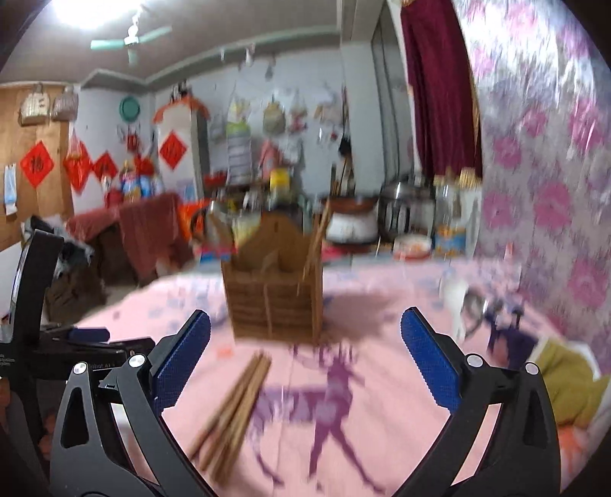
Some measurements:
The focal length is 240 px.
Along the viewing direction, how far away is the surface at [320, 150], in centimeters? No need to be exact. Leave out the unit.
232

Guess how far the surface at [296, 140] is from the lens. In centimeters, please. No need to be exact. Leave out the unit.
226

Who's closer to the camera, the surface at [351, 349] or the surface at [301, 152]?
surface at [351, 349]

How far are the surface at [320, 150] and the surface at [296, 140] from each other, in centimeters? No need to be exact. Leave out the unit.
27

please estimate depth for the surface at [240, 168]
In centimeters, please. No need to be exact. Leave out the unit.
211

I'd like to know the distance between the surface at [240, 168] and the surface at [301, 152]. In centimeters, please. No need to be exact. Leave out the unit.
67

